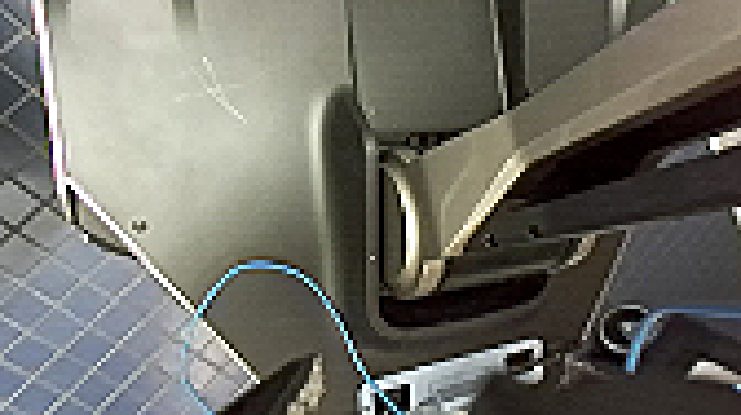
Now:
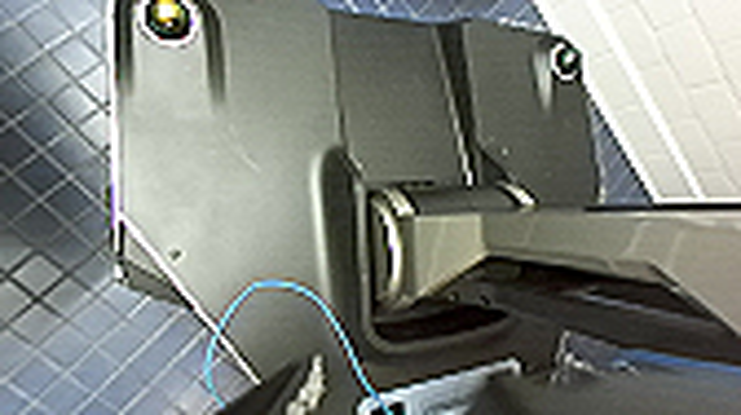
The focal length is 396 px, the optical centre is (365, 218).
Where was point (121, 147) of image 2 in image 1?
[58, 89]
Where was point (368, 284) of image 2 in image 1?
[375, 267]
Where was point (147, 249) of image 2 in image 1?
[105, 221]
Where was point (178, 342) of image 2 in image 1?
hidden
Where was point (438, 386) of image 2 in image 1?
[448, 368]
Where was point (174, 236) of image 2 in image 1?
[137, 203]
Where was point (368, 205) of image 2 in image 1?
[380, 169]
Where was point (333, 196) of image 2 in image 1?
[337, 156]
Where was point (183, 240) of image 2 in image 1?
[149, 209]
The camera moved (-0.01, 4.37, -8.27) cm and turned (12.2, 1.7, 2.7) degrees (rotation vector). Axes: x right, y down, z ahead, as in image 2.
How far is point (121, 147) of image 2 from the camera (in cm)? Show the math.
In image 1: (58, 89)
Lens distortion: small
Corrected for the turn = (58, 89) rotated by (-12.2, -1.7, -2.7) degrees = (48, 190)
Parallax in x = 48 - 121 = -73 px
Pixels from centre = 48 - 365 = -317 px
Depth = (focal length * move right - pixels from centre * move ahead) / parallax = (396 * (-0.01) - (-317) * (-8.27)) / (-73) = (-3.96 - 2621.59) / (-73) = -2625.55 / (-73) = 36.0 cm
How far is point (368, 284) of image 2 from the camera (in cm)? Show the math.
In image 1: (375, 267)
Lens distortion: small
Corrected for the turn = (375, 267) rotated by (-12.2, -1.7, -2.7) degrees = (368, 356)
Parallax in y = 356 - 284 = 72 px
Pixels from centre = 356 - 218 = 138 px
Depth = (focal length * move down - pixels from centre * move ahead) / parallax = (396 * 4.37 - 138 * (-8.27)) / 72 = (1730.52 - (-1141.26)) / 72 = 2871.78 / 72 = 39.9 cm
